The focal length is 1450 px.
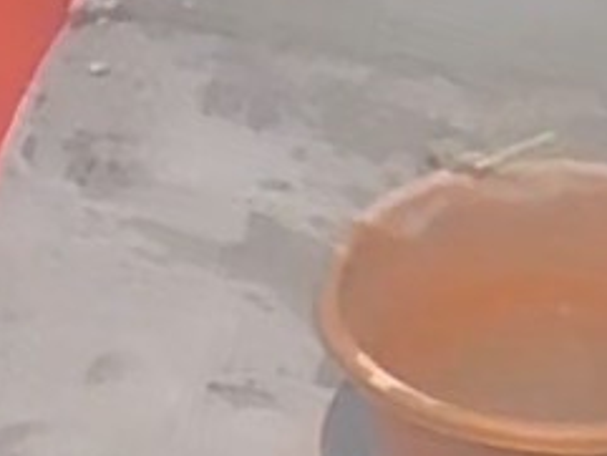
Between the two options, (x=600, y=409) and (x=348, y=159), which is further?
(x=348, y=159)

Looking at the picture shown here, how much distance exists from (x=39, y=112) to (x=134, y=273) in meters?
0.306

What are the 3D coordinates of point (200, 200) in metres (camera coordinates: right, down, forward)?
(-0.094, -0.025, 1.325)

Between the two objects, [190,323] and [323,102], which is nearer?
[190,323]

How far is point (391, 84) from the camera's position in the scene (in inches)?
59.31

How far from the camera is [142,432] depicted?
3.505ft

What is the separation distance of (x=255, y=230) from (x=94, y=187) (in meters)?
0.178

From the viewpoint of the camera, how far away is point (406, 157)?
150.6cm

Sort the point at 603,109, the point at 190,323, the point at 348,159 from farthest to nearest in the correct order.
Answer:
the point at 603,109 > the point at 348,159 > the point at 190,323

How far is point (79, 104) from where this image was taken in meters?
1.497

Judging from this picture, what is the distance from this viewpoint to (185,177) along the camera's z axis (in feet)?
4.469

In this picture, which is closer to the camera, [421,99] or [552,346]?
[552,346]

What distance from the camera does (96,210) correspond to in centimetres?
132.6

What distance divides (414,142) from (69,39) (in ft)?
1.477

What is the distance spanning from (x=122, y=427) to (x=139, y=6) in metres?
0.860

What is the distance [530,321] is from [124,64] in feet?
2.460

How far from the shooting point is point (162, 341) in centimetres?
115.9

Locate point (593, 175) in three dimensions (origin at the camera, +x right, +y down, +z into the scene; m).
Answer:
(0.192, -0.035, 0.976)

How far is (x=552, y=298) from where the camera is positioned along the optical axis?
964mm

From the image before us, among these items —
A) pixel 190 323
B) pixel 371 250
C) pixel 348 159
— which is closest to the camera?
pixel 371 250

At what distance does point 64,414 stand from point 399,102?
1.911 feet

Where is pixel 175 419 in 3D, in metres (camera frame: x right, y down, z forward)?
(-0.096, 0.143, 1.081)

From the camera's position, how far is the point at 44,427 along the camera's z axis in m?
1.067
